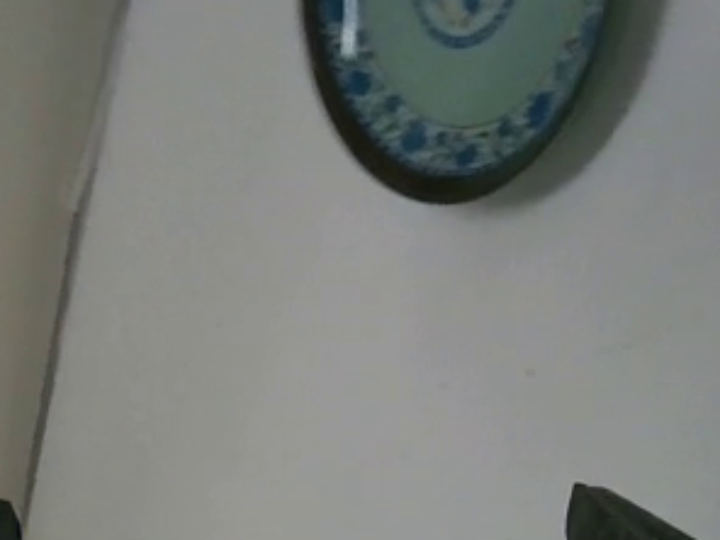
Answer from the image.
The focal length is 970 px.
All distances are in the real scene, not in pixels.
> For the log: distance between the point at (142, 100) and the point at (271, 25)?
14.4 cm
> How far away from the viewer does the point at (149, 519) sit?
63.3 cm
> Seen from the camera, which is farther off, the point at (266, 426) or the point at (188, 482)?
the point at (188, 482)
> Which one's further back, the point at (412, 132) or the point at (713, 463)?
the point at (412, 132)
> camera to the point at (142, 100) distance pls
54.7 cm
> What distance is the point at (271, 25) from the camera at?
42.9 cm
